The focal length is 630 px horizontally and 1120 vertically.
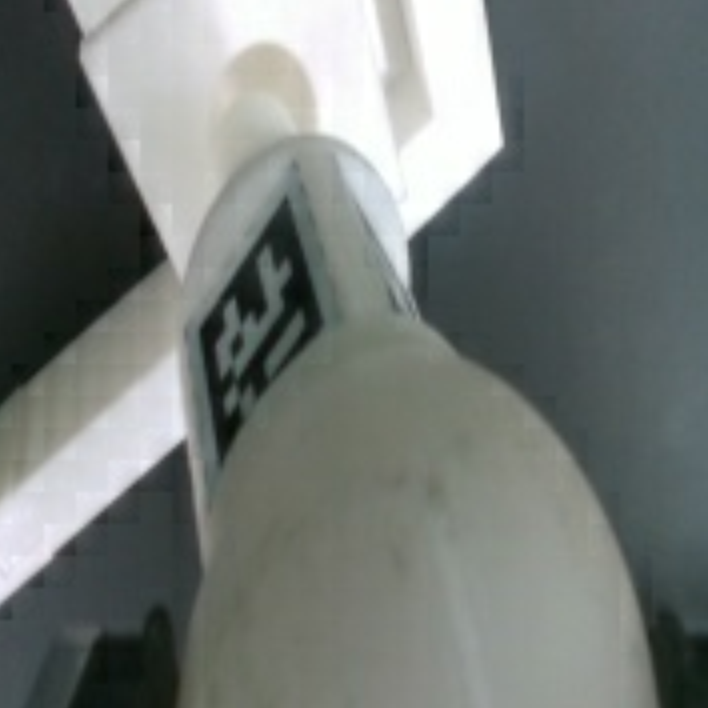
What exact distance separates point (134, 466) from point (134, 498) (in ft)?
0.171

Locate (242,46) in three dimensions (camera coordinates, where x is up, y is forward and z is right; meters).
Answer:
(0.038, 0.139, -0.025)

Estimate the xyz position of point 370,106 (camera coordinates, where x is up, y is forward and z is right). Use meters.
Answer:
(0.034, 0.153, 0.004)

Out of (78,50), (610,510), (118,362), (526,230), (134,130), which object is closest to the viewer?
(134,130)

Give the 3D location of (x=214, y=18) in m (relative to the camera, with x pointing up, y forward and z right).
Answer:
(0.041, 0.136, -0.030)

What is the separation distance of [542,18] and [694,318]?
0.150 meters

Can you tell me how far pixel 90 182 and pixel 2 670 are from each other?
0.143 meters

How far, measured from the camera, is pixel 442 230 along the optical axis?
0.256m

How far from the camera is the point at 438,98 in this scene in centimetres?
19.8

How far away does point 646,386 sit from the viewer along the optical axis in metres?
0.332

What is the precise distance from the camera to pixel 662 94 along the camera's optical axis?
0.859 ft

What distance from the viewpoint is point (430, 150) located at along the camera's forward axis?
0.204 metres

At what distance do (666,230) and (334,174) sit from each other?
0.776ft

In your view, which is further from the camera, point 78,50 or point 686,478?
point 686,478

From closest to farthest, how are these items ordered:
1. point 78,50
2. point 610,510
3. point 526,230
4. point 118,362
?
point 78,50, point 118,362, point 526,230, point 610,510

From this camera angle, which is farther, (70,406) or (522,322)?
(522,322)

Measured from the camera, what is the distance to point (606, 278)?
29.3cm

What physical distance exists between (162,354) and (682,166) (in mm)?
227

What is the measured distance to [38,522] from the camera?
21.3 centimetres

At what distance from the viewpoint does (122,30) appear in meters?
0.132

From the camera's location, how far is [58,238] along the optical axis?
8.38 inches
